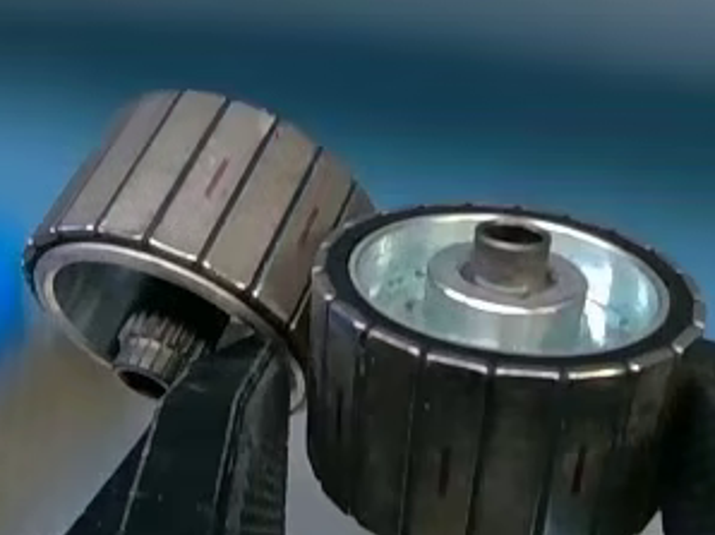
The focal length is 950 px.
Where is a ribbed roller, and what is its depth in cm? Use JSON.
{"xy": [493, 380], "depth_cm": 7.7}
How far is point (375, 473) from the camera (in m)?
0.086
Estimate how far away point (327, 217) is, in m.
0.103
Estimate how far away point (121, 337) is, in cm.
10.7
